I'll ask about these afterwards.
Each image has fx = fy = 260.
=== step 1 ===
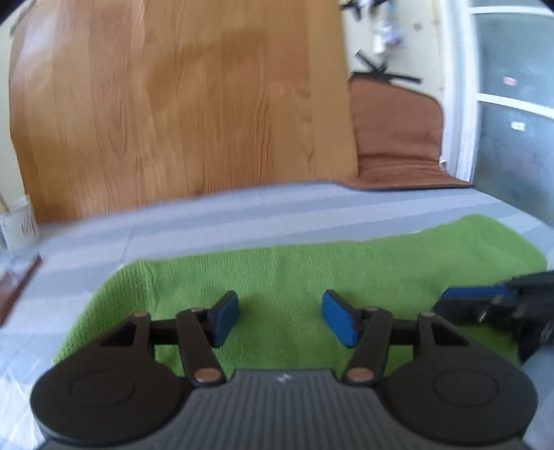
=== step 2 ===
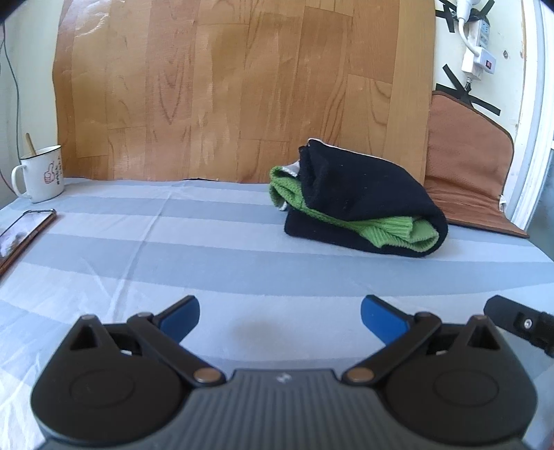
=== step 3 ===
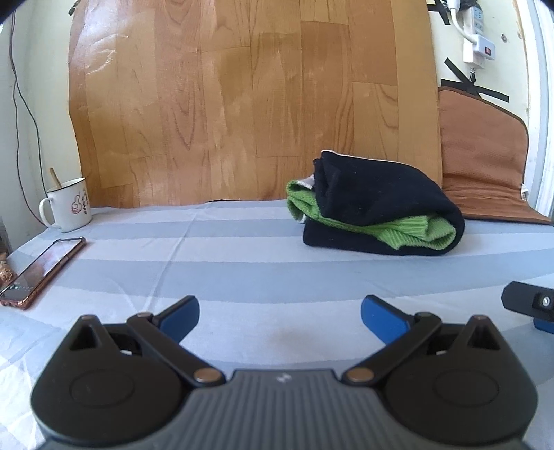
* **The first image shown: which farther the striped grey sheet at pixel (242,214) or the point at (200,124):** the point at (200,124)
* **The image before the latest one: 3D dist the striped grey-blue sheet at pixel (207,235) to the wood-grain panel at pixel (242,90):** 273 mm
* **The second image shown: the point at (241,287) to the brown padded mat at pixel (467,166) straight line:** 508 mm
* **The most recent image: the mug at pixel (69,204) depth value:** 351 mm
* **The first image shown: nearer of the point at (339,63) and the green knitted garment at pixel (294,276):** the green knitted garment at pixel (294,276)
